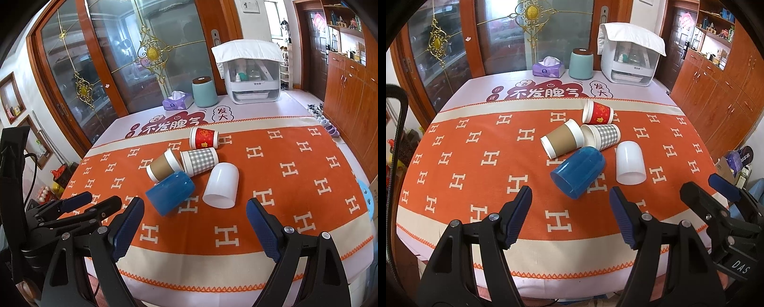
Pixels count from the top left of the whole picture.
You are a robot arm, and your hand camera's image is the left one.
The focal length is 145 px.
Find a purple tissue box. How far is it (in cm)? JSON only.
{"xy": [177, 101], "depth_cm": 69.8}
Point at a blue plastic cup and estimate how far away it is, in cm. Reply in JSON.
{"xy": [170, 195], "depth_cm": 31.3}
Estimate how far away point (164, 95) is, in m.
0.840
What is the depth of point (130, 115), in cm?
88.9
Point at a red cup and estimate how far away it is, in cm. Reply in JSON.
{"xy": [204, 137], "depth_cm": 42.0}
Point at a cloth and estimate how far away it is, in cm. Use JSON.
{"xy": [249, 51], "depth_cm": 43.5}
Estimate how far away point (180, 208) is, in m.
0.337
